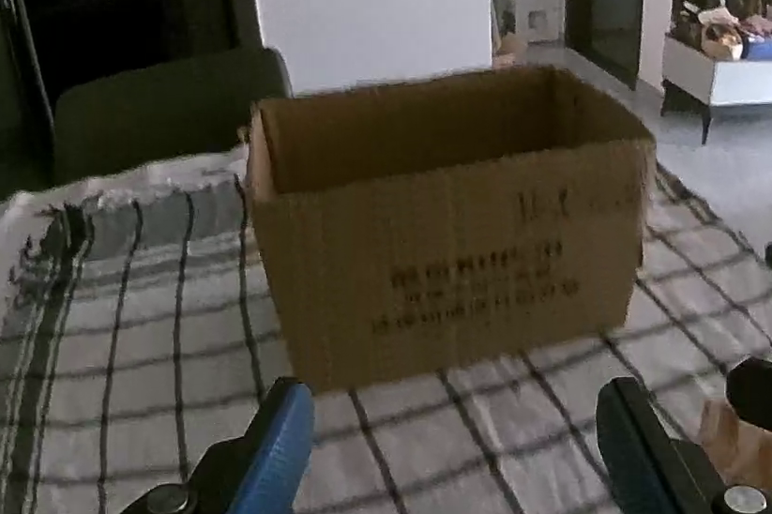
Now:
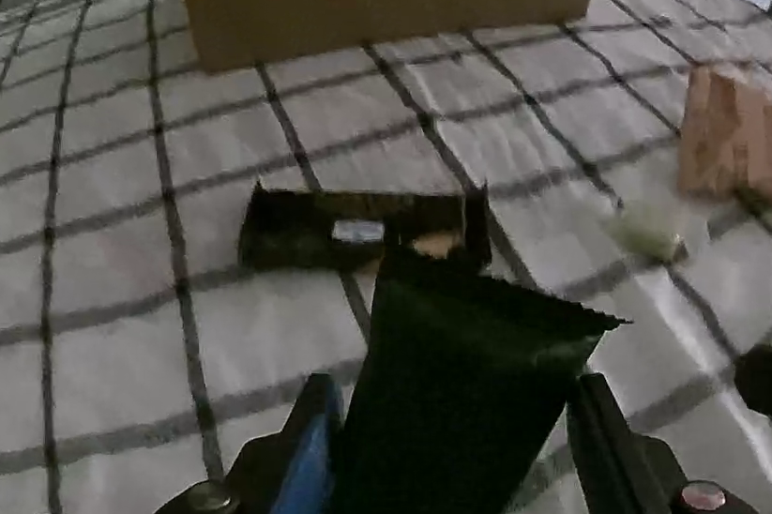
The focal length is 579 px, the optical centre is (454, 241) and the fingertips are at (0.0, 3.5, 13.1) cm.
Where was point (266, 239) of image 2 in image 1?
out of view
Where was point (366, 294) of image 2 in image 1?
out of view
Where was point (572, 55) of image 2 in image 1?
[611, 374]
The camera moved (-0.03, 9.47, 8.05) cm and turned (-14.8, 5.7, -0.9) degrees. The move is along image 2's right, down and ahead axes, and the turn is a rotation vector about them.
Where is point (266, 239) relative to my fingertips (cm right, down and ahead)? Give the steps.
In image 1: out of view, so can't triangulate
Estimated depth ≈ 19.5 cm
Right of the camera ≈ -6.6 cm
Down from the camera ≈ -0.1 cm
Offset = (right, down, depth) − fingertips = (-6.6, -0.1, 19.5) − (0.0, 3.5, 13.1) = (-6.6, -3.6, 6.4) cm
Would the fingertips close on that exact spot? no
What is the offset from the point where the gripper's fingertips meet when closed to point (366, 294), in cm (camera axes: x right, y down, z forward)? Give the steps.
In image 1: out of view, so can't triangulate
Estimated depth ≈ 19.7 cm
Right of the camera = (x − centre x) × depth ÷ focal length = (366 − 454) × 19.7 ÷ 579 = -3.0 cm
Down from the camera = (y − centre y) × depth ÷ focal length = (294 − 241) × 19.7 ÷ 579 = 1.8 cm
Offset = (right, down, depth) − fingertips = (-3.0, 1.8, 19.7) − (0.0, 3.5, 13.1) = (-3.0, -1.7, 6.6) cm
Would the fingertips close on that exact spot? no
